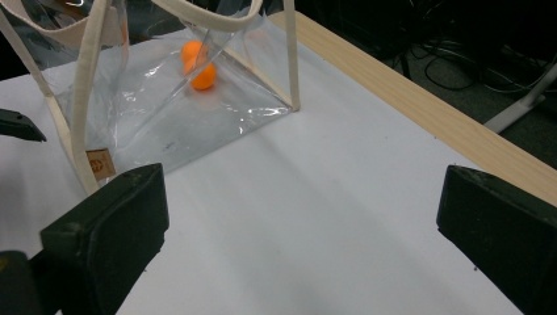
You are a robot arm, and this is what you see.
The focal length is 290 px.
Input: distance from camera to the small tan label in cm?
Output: roughly 25.8cm
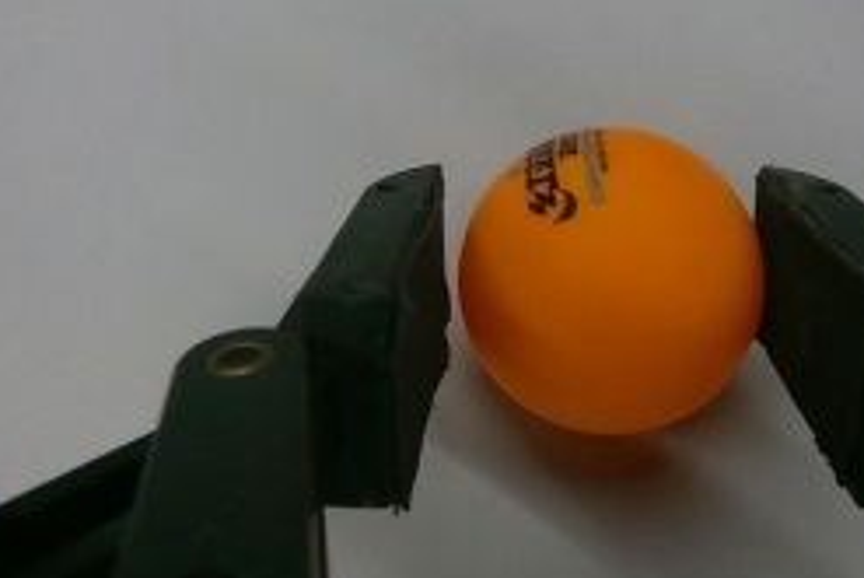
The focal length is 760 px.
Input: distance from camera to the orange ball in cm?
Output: roughly 7.8cm
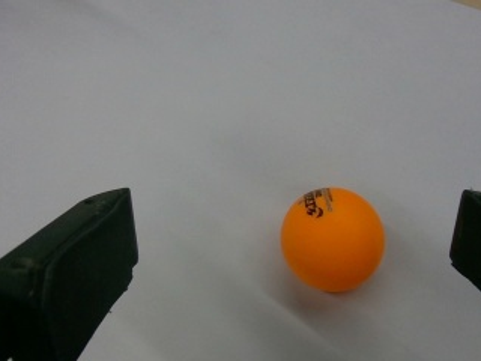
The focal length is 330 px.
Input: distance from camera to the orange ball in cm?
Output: roughly 11.2cm
